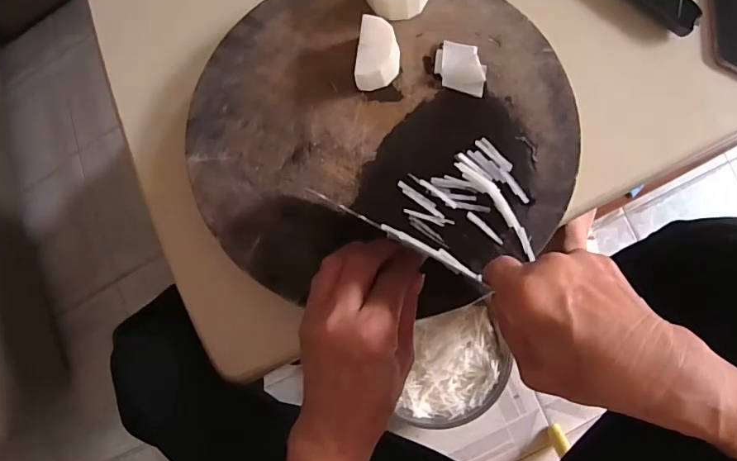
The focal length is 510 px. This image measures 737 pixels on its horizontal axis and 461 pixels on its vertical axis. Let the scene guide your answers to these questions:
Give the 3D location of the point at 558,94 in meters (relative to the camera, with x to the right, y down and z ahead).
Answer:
(0.151, -0.114, 0.382)

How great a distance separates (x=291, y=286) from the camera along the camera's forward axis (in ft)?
1.183

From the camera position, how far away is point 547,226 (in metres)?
0.358

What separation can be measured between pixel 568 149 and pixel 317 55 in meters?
0.212

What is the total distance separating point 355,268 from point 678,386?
0.650ft

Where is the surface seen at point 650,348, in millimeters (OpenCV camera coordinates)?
(137, 53, 215)

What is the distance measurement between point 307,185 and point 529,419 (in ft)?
2.169

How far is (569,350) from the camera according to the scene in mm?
229

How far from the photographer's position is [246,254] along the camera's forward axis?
0.370 meters

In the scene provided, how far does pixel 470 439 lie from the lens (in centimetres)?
81.1

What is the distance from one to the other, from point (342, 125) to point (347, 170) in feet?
0.123

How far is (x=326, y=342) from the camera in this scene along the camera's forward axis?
293mm

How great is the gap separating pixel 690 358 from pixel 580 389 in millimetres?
60

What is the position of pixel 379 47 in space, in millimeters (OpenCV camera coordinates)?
(7, -137, 361)

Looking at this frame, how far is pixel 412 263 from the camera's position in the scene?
34.2 cm

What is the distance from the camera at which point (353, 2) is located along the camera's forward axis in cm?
41.3

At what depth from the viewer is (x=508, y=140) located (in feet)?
1.233

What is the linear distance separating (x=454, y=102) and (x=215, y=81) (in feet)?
0.644
